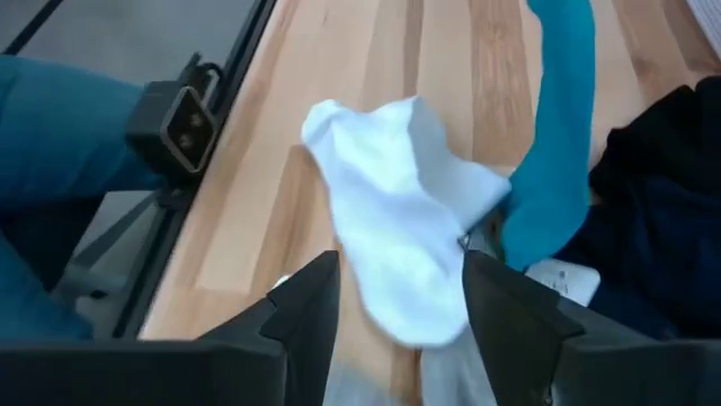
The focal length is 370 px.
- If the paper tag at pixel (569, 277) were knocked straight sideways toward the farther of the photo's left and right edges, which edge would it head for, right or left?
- Left
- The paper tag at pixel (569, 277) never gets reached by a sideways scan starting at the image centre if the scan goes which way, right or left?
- Left
